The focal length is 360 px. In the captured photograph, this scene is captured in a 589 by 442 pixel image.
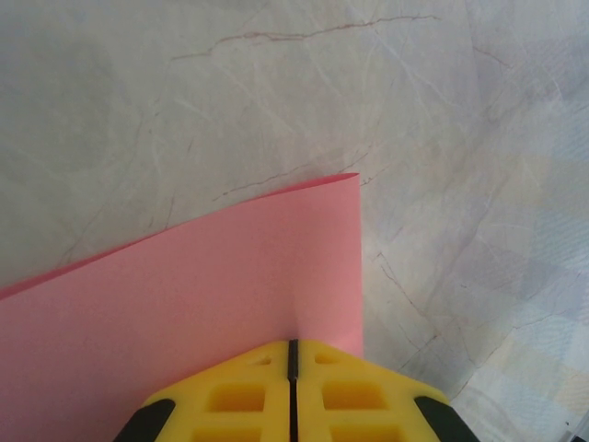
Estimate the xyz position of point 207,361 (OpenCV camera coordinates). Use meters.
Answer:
(-0.017, 0.029, 0.076)

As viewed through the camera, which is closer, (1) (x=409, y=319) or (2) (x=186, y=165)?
(2) (x=186, y=165)

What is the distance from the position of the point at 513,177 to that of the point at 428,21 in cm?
8.3

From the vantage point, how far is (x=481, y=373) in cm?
18.1

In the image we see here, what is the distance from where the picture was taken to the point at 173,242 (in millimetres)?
66

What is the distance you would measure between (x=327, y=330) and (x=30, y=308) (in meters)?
0.067

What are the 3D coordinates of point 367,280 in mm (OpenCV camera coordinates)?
(23, 17, 105)

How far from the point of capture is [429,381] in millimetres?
148

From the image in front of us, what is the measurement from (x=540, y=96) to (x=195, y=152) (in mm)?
143

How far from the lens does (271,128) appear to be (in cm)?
7.3

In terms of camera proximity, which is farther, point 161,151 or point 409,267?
point 409,267

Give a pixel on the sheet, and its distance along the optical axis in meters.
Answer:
[184,295], 0.069 meters

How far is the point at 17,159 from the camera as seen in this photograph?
0.050 meters

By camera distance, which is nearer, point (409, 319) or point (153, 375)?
point (153, 375)

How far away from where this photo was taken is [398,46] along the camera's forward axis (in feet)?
0.289

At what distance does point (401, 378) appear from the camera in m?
0.069

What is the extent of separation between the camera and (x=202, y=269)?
2.77 inches

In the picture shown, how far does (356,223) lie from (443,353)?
8.9 cm
